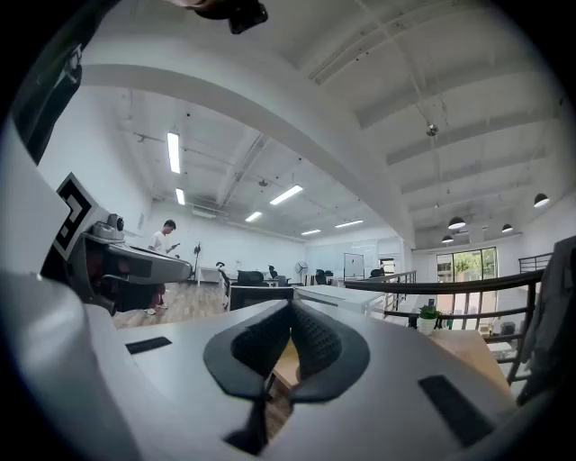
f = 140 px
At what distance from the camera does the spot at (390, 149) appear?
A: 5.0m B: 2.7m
B
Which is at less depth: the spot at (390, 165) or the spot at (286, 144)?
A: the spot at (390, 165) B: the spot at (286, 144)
B
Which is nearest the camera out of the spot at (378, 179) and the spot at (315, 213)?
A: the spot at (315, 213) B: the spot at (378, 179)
B
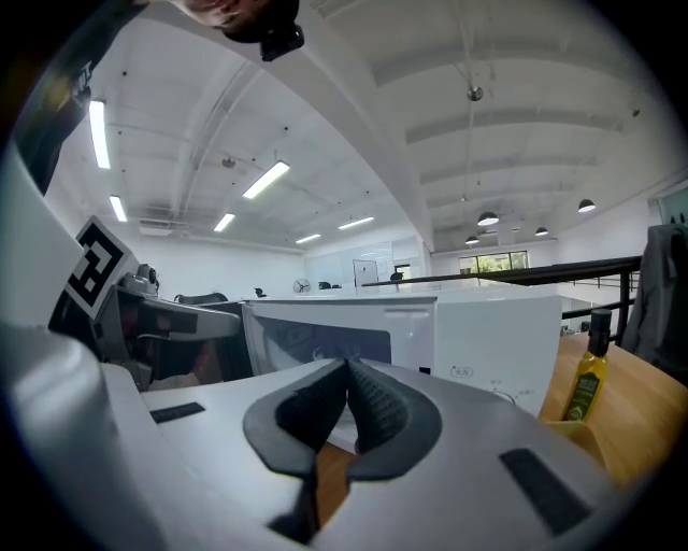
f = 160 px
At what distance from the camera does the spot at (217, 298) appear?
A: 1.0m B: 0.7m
A
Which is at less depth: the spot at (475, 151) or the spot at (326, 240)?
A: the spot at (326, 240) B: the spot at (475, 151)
B
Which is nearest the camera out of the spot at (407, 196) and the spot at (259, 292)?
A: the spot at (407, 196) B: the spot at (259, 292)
A
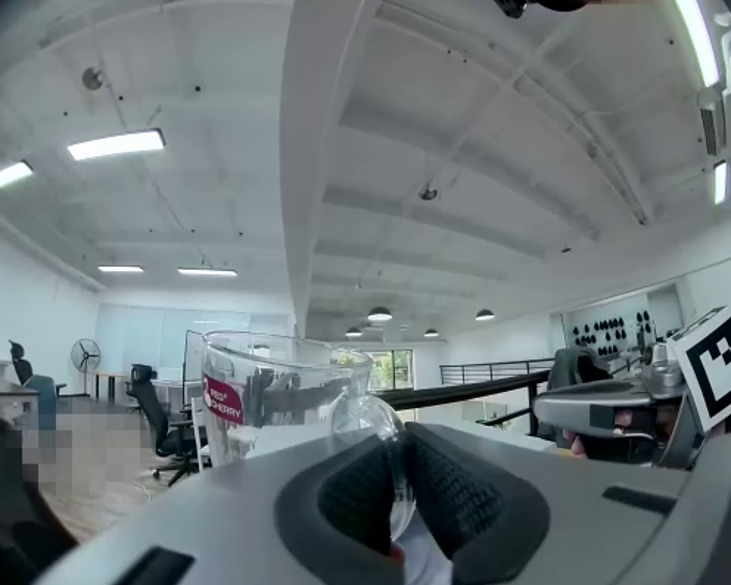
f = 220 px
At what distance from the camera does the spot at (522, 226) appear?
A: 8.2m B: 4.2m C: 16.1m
B
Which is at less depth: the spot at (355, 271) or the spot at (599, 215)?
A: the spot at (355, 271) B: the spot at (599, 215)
B
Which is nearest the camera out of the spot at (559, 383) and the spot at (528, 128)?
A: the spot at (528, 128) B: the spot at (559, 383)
B
